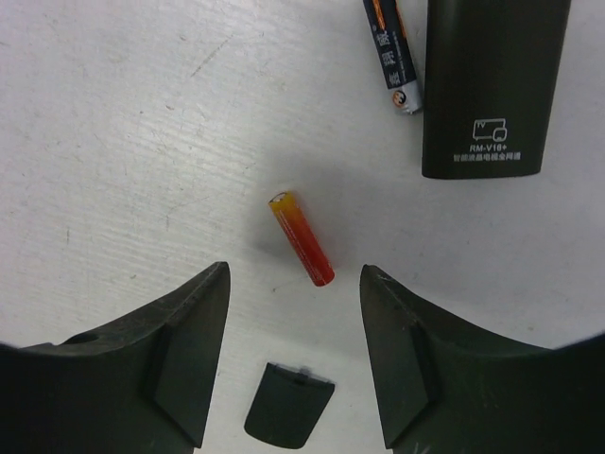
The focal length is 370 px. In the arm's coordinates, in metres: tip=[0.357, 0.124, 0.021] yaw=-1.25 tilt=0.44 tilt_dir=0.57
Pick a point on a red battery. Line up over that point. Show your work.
Red battery: pixel (302, 237)
Where the gripper would land: (296, 259)
Offset right in the picture ≈ 0.003 m
Offset up in the picture ≈ 0.011 m
Picture right, in the arm's axes = (cos(yaw), sin(yaw)) = (cos(-1.25), sin(-1.25)) = (0.315, -0.949)
Picture up, in the arm's axes = (-sin(yaw), cos(yaw)) = (0.949, 0.315)
Move = offset right × picture right + offset up × picture up = 0.003 × (0.315, -0.949) + 0.011 × (0.949, 0.315) = (0.011, 0.001) m
Target = tip + move = (0.357, 0.124) + (0.011, 0.001) = (0.368, 0.125) m
Distance to move = √(0.011² + 0.001²) = 0.011 m
Lined up before the move (within 0.02 m)? 0.011 < 0.02, so yes
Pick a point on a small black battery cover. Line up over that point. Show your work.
Small black battery cover: pixel (288, 405)
Where the gripper would land: (296, 259)
Offset right in the picture ≈ -0.003 m
Offset up in the picture ≈ -0.093 m
Picture right, in the arm's axes = (cos(yaw), sin(yaw)) = (cos(-1.25), sin(-1.25)) = (0.315, -0.949)
Picture up, in the arm's axes = (-sin(yaw), cos(yaw)) = (0.949, 0.315)
Move = offset right × picture right + offset up × picture up = -0.003 × (0.315, -0.949) + (-0.093) × (0.949, 0.315) = (-0.089, -0.026) m
Target = tip + move = (0.357, 0.124) + (-0.089, -0.026) = (0.268, 0.098) m
Distance to move = √((-0.089)² + (-0.026)²) = 0.093 m
Lined up before the move (within 0.02 m)? 0.093 ≥ 0.02, so no
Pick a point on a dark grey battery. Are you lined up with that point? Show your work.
Dark grey battery: pixel (391, 52)
Where the gripper would land: (296, 259)
Offset right in the picture ≈ 0.031 m
Offset up in the picture ≈ 0.080 m
Picture right, in the arm's axes = (cos(yaw), sin(yaw)) = (cos(-1.25), sin(-1.25)) = (0.315, -0.949)
Picture up, in the arm's axes = (-sin(yaw), cos(yaw)) = (0.949, 0.315)
Move = offset right × picture right + offset up × picture up = 0.031 × (0.315, -0.949) + 0.080 × (0.949, 0.315) = (0.086, -0.004) m
Target = tip + move = (0.357, 0.124) + (0.086, -0.004) = (0.443, 0.120) m
Distance to move = √(0.086² + (-0.004)²) = 0.086 m
Lined up (within 0.02 m)? 0.086 ≥ 0.02, so no
